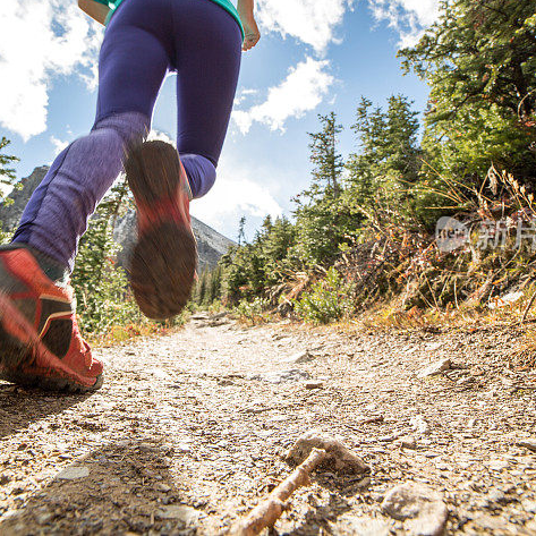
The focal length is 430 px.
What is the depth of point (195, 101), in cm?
83.3
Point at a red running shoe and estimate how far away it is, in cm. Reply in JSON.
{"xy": [160, 230], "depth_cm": 63.0}
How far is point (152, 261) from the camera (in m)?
0.62
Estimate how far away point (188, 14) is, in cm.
78.7
